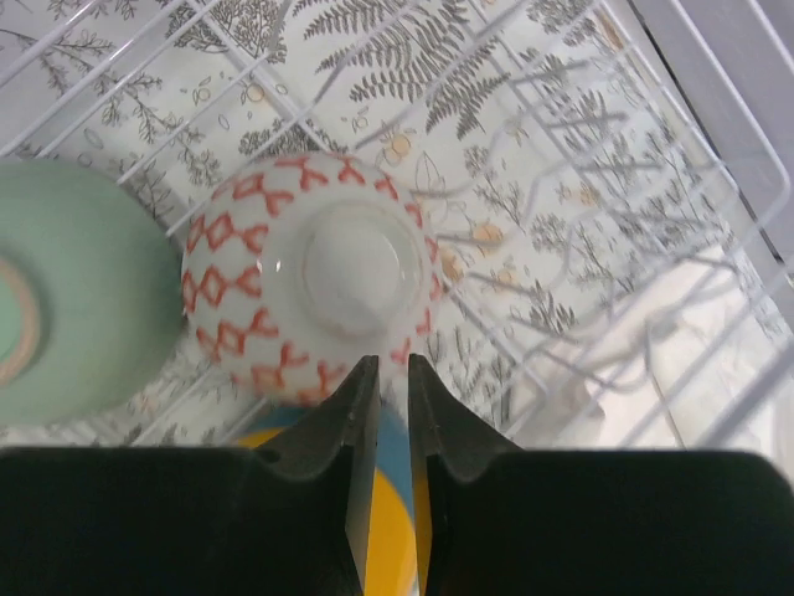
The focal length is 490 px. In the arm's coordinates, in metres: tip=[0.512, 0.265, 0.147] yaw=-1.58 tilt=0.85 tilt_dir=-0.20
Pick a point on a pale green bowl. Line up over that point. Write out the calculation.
Pale green bowl: pixel (89, 270)
Going straight down, the gripper lands at: (374, 350)
Offset right in the picture ≈ -0.105 m
Offset up in the picture ≈ 0.030 m
Picture right, in the arm's axes = (cos(yaw), sin(yaw)) = (cos(-1.58), sin(-1.58)) = (-0.009, -1.000)
Picture up, in the arm's axes = (-sin(yaw), cos(yaw)) = (1.000, -0.009)
Move = offset right × picture right + offset up × picture up = -0.105 × (-0.009, -1.000) + 0.030 × (1.000, -0.009) = (0.031, 0.105) m
Target = tip + move = (0.512, 0.265) + (0.031, 0.105) = (0.543, 0.370) m
Distance to move = √(0.031² + 0.105²) = 0.109 m
Lined up before the move (within 0.02 m)? 0.109 ≥ 0.02, so no
